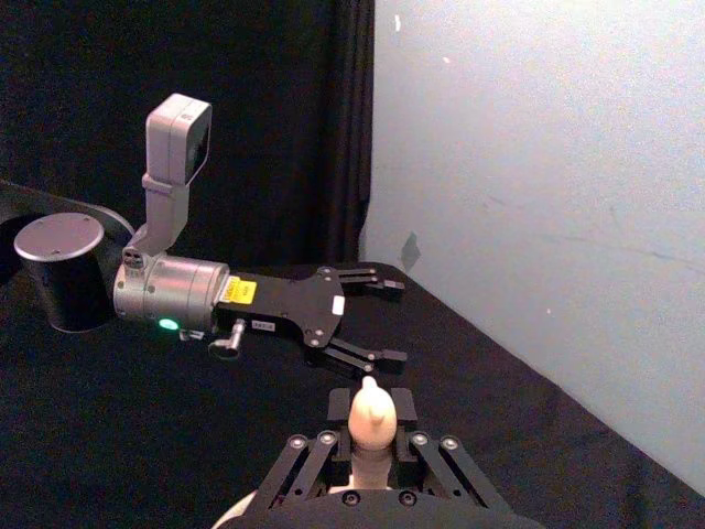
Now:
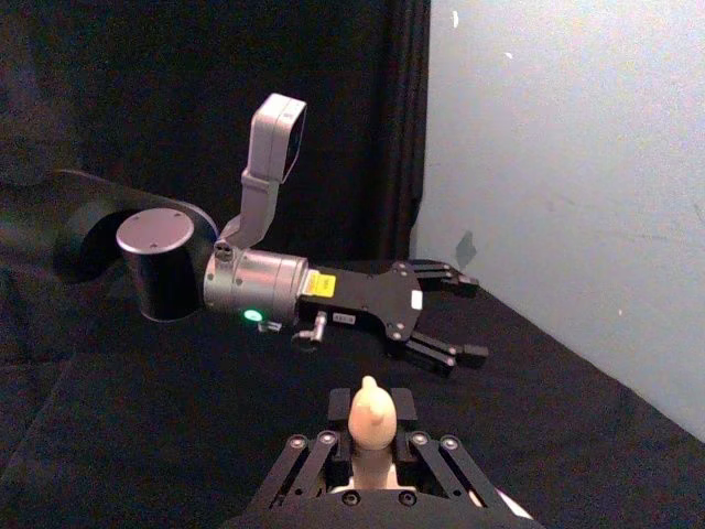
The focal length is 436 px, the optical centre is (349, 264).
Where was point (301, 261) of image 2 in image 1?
[219, 267]
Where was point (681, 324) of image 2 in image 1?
[602, 322]
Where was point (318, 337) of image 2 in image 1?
[235, 346]
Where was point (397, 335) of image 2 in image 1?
[314, 342]
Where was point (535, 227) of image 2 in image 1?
[473, 229]
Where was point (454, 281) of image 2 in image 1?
[379, 286]
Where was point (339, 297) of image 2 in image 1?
[259, 303]
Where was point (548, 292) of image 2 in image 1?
[485, 293]
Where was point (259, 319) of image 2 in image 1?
[175, 327]
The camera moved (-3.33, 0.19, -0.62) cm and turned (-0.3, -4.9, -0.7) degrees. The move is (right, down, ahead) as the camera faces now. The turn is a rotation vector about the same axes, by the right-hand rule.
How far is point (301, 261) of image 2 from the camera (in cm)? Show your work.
Match in image 1: (219, 267)
Lens distortion: small
Without the rotation = (219, 267) rotated by (0.3, 4.9, 0.7) degrees = (259, 263)
Parallax in x = 259 − 301 = -42 px
Pixels from centre = 259 − 349 = -90 px
Depth = (focal length × move right − pixels from centre × move ahead) ÷ parallax = (436 × (-3.33) − (-90) × (-0.62)) ÷ (-42) = (-1451.88 − 55.8) ÷ (-42) = -1507.68 ÷ (-42) = 35.9 cm
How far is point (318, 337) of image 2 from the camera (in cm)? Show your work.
Match in image 1: (235, 346)
Lens distortion: small
Without the rotation = (235, 346) rotated by (0.3, 4.9, 0.7) degrees = (273, 341)
Parallax in x = 273 − 318 = -45 px
Pixels from centre = 273 − 349 = -76 px
Depth = (focal length × move right − pixels from centre × move ahead) ÷ parallax = (436 × (-3.33) − (-76) × (-0.62)) ÷ (-45) = (-1451.88 − 47.12) ÷ (-45) = -1499 ÷ (-45) = 33.3 cm
